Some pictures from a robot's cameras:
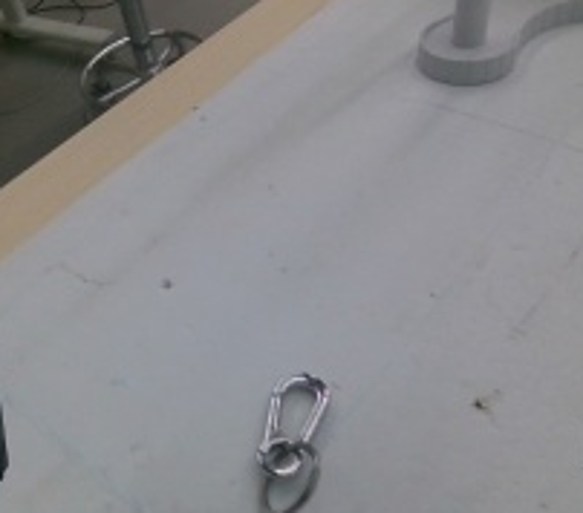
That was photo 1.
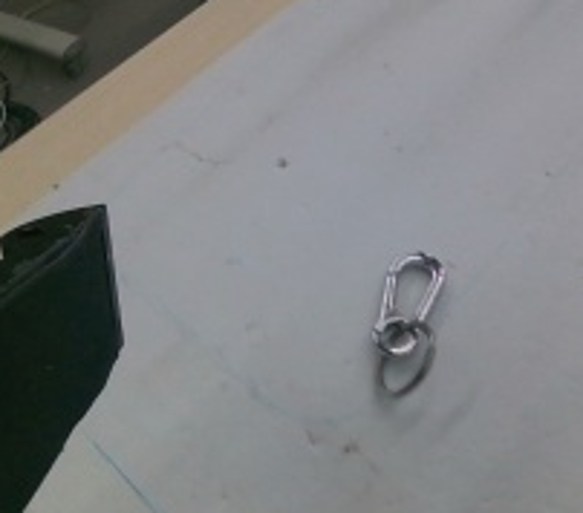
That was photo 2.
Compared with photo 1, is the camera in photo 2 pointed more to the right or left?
Left

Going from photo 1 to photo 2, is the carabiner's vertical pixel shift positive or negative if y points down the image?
Negative

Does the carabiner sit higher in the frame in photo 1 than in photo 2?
No

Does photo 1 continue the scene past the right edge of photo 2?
Yes

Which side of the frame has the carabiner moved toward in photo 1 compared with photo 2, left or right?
Left

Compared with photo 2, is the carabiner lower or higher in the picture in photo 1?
Lower

